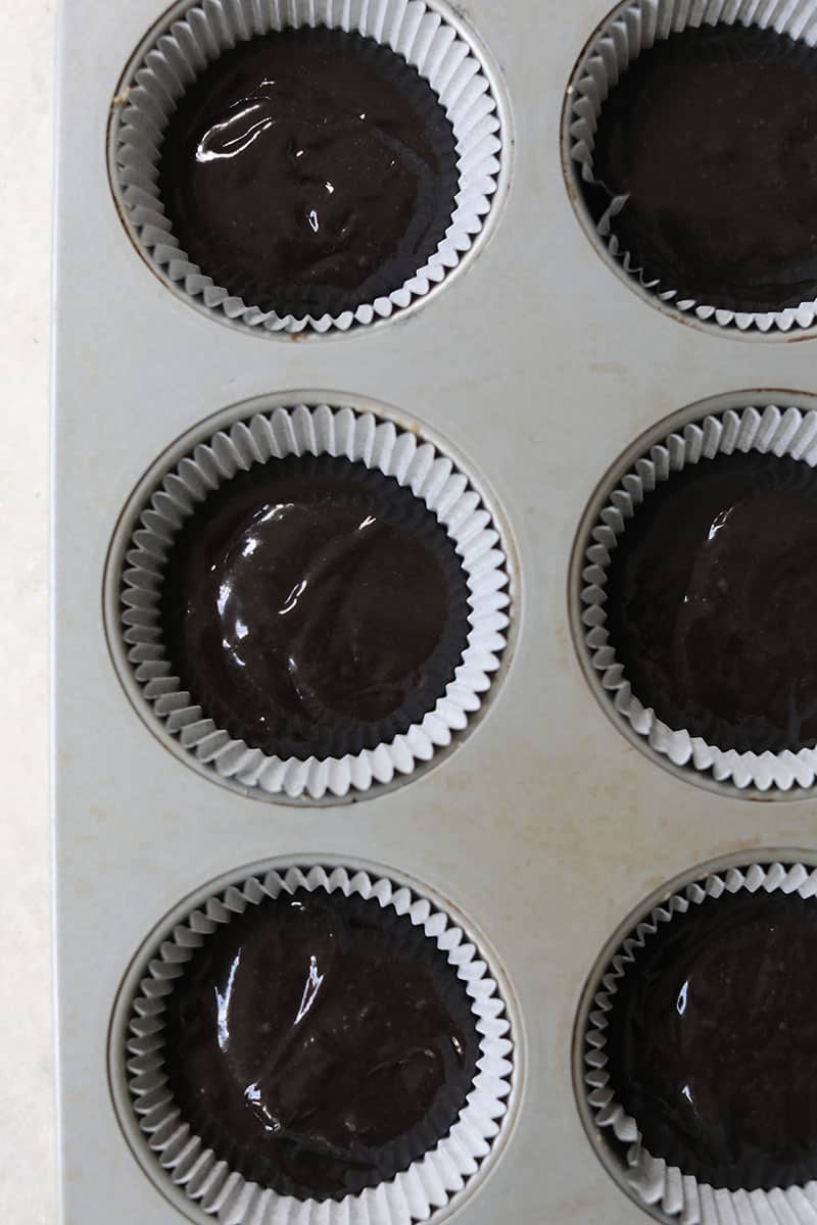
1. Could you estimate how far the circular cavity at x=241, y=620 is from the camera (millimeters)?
around 284 mm
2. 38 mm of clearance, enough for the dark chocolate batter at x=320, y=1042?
no
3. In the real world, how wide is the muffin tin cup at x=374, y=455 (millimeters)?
around 67 mm
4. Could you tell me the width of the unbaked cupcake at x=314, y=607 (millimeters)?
around 54 mm
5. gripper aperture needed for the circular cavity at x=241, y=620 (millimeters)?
around 71 mm
